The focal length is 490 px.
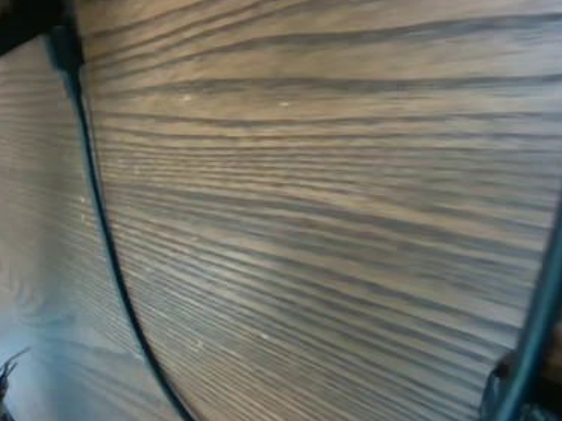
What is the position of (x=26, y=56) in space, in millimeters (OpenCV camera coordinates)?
(-127, -76, 235)

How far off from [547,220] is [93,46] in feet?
0.538

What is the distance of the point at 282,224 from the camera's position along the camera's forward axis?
5.21 inches

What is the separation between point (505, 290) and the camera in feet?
0.307

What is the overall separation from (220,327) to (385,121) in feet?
0.325

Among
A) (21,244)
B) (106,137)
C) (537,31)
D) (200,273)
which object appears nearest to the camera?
(537,31)

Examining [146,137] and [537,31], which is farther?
[146,137]

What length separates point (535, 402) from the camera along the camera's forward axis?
82mm

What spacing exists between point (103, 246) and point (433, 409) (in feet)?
0.530

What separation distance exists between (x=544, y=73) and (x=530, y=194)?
0.78 inches

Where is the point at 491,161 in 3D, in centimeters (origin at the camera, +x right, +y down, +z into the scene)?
(3.7, -0.9, 8.9)

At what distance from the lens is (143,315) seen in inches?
8.43

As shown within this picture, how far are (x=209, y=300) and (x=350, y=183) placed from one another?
7.9 centimetres

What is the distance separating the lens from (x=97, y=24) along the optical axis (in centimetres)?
17.6

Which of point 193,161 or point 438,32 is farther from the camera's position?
point 193,161

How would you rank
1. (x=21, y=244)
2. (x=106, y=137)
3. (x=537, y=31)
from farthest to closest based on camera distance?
(x=21, y=244) → (x=106, y=137) → (x=537, y=31)

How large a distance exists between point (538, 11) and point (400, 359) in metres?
0.076

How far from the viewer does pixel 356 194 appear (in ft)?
0.368

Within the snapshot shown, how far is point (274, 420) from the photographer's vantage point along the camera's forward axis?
16.0 centimetres

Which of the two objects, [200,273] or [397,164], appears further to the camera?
[200,273]

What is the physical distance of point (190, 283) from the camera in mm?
176

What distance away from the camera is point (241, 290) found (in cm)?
15.4

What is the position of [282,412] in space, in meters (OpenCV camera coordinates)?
(0.000, 0.064, 0.155)
